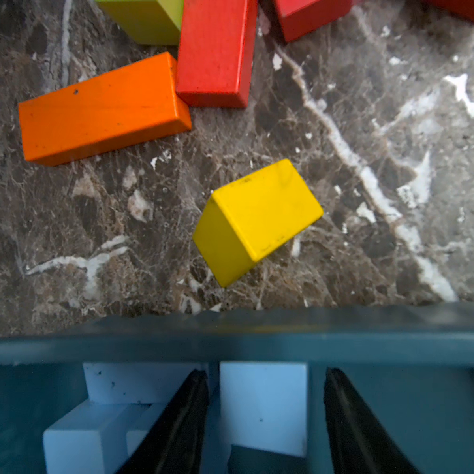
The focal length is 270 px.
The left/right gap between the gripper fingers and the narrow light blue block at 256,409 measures 0.2cm to the left.
